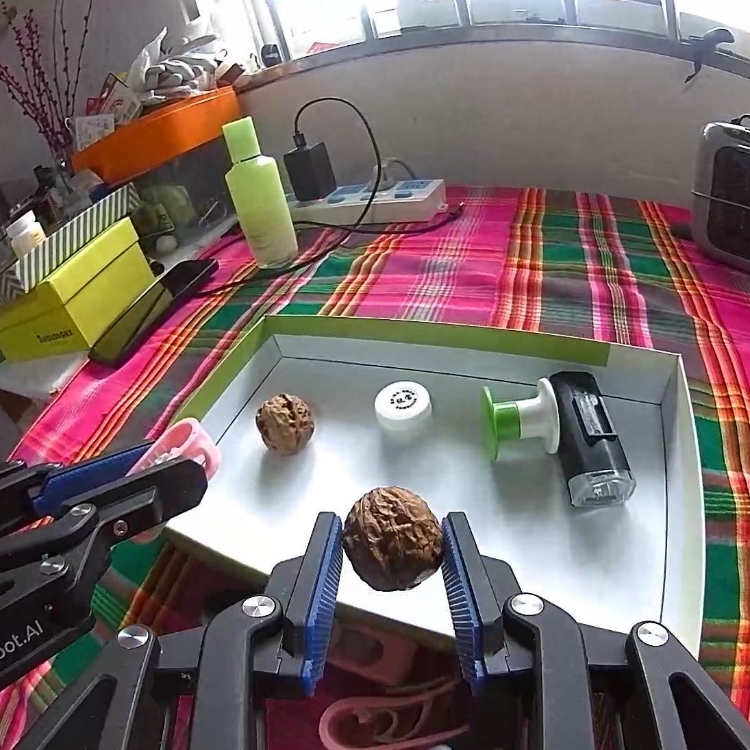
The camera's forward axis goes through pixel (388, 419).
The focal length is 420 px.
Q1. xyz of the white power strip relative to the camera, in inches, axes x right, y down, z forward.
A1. (1.1, -8.8, 15.2)

